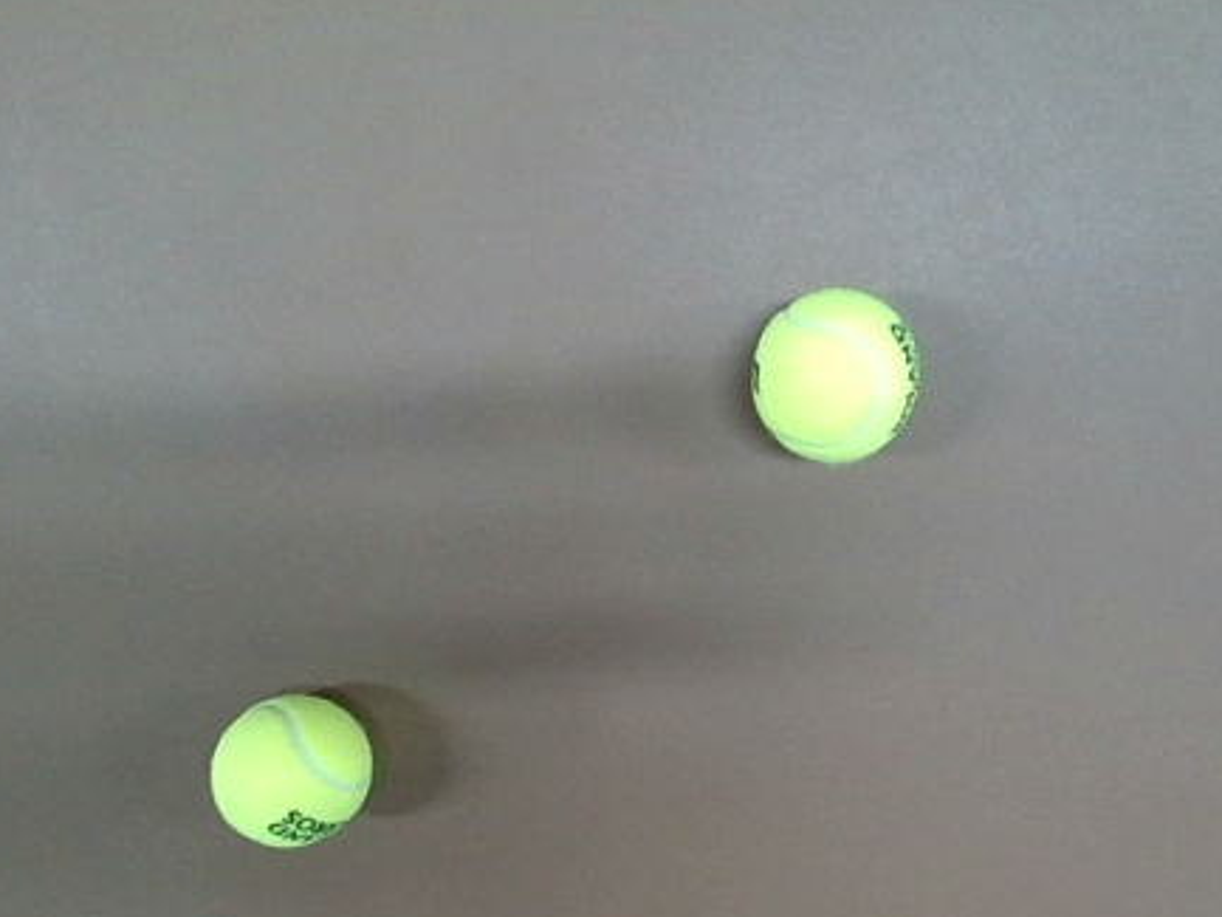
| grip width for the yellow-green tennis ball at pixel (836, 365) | 0.065m |
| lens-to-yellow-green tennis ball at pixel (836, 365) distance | 0.412m |
